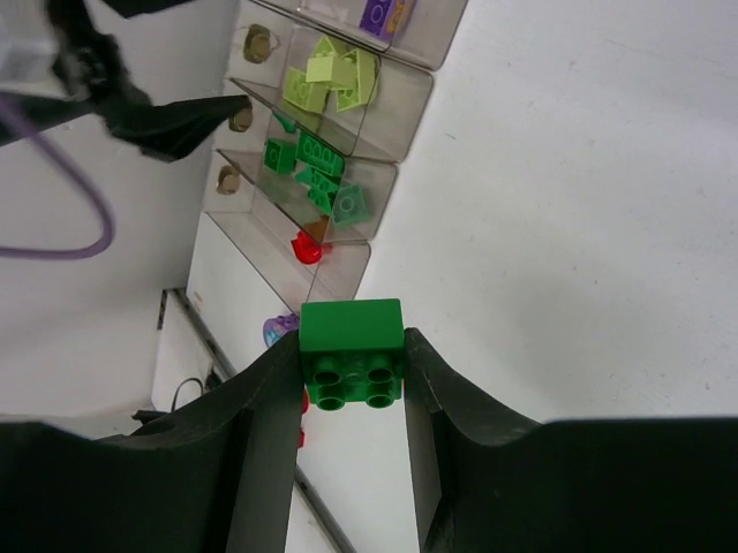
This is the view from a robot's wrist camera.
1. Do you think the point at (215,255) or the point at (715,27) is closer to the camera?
For the point at (215,255) versus the point at (715,27), closer to the camera is the point at (715,27).
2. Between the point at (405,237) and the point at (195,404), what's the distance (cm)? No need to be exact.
From the point at (405,237) to the point at (195,404) it is 32 centimetres.
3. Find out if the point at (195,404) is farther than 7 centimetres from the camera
yes
